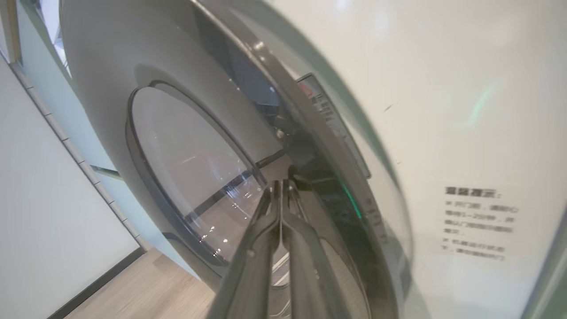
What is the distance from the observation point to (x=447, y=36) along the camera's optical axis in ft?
0.222

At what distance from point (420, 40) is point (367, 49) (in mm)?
18

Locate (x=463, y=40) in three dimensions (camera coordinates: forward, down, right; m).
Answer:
(0.066, -0.038, 0.058)

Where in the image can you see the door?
(190, 168)

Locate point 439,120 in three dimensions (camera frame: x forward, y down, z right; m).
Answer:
(0.082, -0.015, 0.061)

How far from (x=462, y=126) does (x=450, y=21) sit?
3.7 cm

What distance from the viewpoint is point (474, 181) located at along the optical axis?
8.7 cm

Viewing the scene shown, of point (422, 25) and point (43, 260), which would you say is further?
point (43, 260)

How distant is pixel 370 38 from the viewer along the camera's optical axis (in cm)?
7.9

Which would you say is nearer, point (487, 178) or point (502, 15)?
point (502, 15)

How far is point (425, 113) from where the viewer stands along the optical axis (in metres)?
0.084

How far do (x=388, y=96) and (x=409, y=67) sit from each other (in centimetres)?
1.2

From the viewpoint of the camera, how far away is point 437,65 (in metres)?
0.073

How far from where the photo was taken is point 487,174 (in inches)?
3.28

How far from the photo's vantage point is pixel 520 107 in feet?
0.223

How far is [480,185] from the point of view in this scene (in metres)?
0.087

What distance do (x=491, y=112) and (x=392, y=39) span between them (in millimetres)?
43

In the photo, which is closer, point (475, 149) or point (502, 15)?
point (502, 15)
